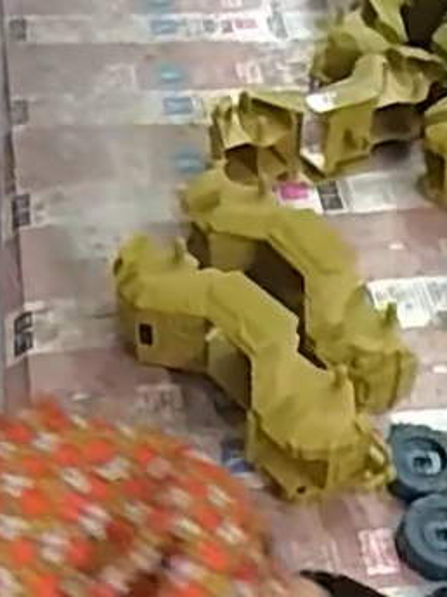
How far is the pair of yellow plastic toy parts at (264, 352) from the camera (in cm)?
53.8
